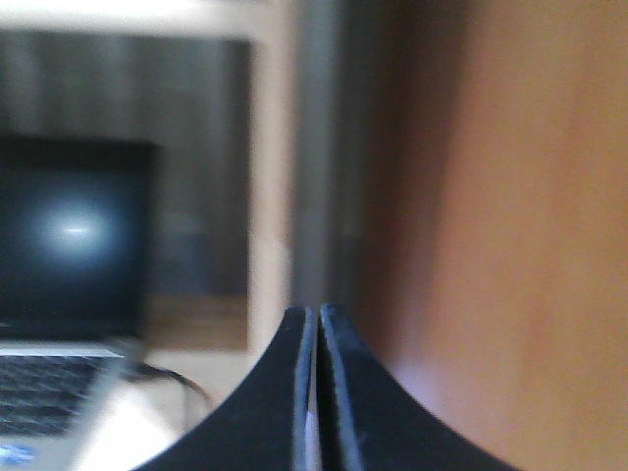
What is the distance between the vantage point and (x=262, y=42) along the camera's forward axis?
0.268 m

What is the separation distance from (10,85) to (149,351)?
0.386m

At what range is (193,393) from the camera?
1.484 ft

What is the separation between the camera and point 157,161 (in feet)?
1.896

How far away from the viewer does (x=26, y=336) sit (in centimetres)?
50.5

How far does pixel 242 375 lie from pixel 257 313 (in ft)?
0.620

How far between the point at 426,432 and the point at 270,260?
24.5 cm

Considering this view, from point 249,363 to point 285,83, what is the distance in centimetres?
32.4

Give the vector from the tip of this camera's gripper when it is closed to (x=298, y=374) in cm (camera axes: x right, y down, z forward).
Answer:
(-0.3, -0.4, -3.7)

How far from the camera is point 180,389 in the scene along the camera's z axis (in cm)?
45.7

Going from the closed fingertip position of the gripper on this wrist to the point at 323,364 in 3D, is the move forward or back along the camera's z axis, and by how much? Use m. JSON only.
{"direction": "back", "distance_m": 0.025}

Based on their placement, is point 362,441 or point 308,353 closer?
point 362,441

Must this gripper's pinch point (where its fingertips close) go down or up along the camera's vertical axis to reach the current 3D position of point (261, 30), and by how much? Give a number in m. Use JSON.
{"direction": "up", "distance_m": 0.132}

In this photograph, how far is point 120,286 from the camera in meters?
0.523

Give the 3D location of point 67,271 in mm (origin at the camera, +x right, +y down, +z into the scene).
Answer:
(-267, 54, 521)

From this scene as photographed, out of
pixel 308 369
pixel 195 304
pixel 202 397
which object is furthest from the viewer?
pixel 195 304

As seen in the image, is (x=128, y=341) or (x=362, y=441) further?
(x=128, y=341)

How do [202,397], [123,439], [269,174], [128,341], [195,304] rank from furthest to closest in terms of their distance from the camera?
[195,304] > [128,341] > [202,397] > [123,439] > [269,174]

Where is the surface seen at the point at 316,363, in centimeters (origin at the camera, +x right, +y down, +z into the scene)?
(0.0, 3.0, 10.3)

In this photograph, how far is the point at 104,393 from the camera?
43.0 centimetres

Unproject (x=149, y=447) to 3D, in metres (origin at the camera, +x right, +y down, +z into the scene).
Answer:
(-0.135, 0.182, 0.392)

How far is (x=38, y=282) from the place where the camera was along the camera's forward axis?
51.7 centimetres

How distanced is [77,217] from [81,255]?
0.042 meters

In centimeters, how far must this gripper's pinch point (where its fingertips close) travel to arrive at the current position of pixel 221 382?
38.6

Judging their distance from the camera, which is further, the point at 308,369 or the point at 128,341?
the point at 128,341

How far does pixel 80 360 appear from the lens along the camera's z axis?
1.550ft

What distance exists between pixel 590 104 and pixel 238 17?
7.94 inches
